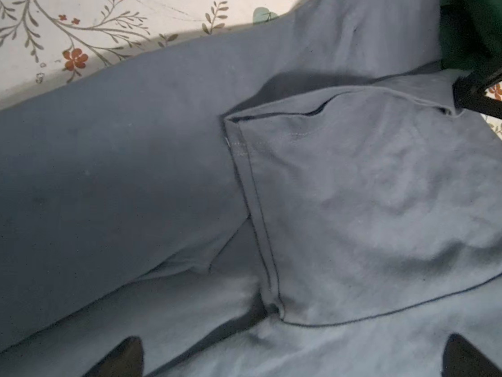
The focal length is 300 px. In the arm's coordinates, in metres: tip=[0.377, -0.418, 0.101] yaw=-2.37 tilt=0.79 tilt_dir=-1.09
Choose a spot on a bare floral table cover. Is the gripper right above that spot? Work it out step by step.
Bare floral table cover: pixel (7, 0)
Going straight down, the gripper lands at: (251, 323)
Gap right in the picture ≈ -0.141 m
Gap up in the picture ≈ 0.161 m
Picture right, in the arm's axes = (cos(yaw), sin(yaw)) = (cos(-2.37), sin(-2.37)) = (-0.717, -0.697)
Picture up, in the arm's axes = (-sin(yaw), cos(yaw)) = (0.697, -0.717)
Move = gap right * picture right + gap up * picture up = -0.141 * (-0.717, -0.697) + 0.161 * (0.697, -0.717) = (0.213, -0.017) m
Goal = tip + move = (0.377, -0.418) + (0.213, -0.017) = (0.590, -0.435) m
Length of the move = sqrt(0.213^2 + (-0.017)^2) = 0.214 m
Lined up (within 0.02 m)? 0.214 >= 0.02, so no
